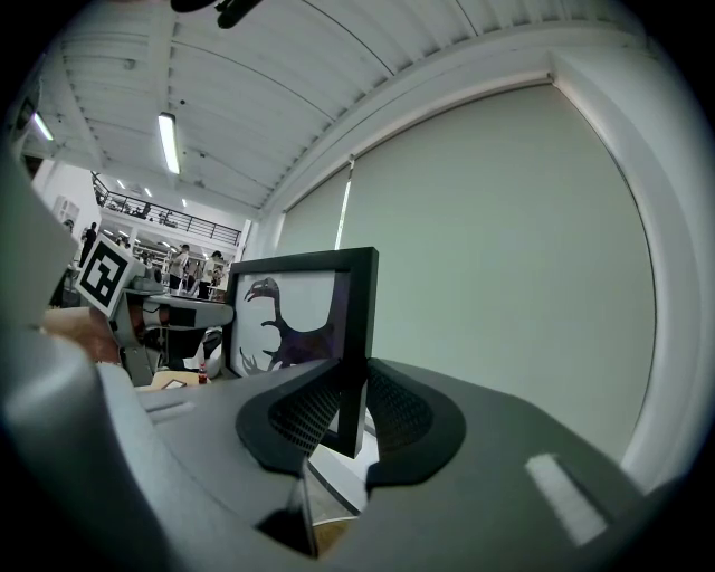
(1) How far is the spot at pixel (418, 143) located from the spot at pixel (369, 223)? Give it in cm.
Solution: 67.1
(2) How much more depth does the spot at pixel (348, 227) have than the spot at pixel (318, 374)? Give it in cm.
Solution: 119.9
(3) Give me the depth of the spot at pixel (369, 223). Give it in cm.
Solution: 111.7
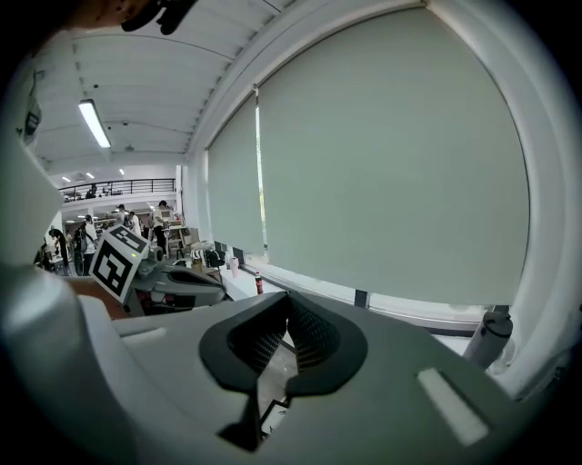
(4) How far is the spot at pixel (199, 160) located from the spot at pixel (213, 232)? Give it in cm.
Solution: 147.6
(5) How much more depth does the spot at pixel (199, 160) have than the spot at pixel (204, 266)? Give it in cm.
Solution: 51.4
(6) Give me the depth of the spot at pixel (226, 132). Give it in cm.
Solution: 160.2
